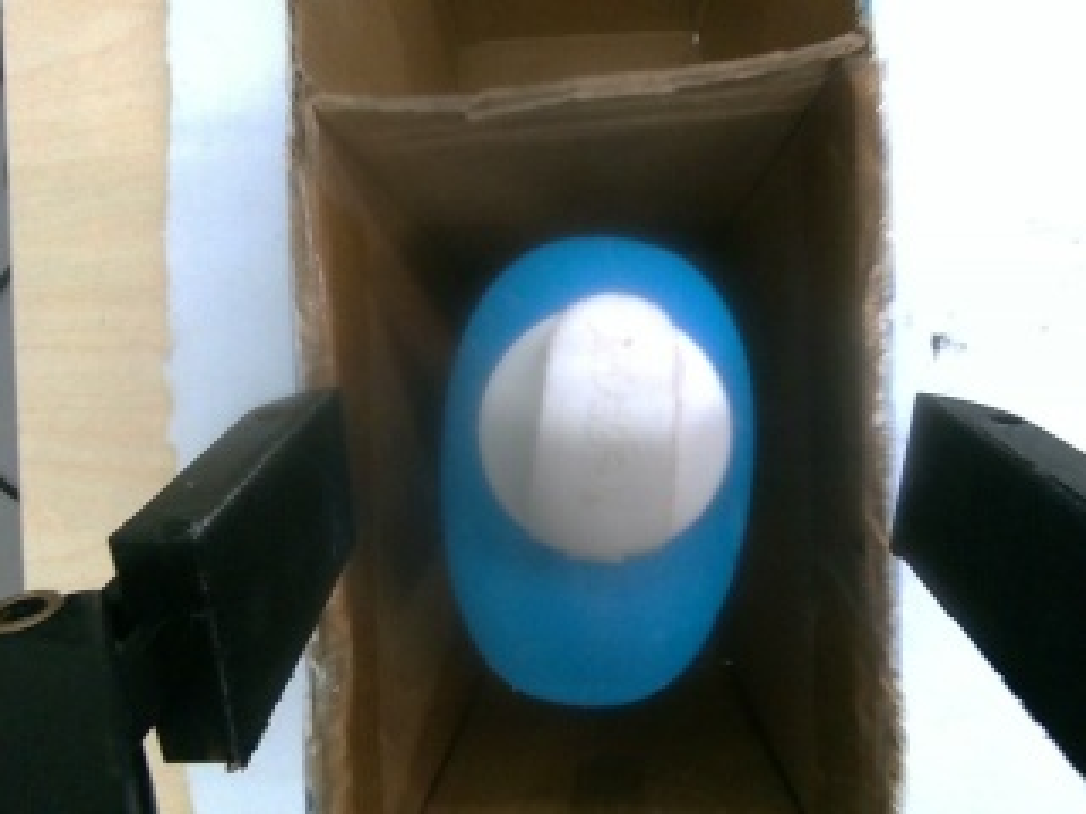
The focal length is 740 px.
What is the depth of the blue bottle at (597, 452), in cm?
12.5
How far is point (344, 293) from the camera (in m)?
0.14
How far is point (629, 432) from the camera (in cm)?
8.9
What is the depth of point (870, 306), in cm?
12.1
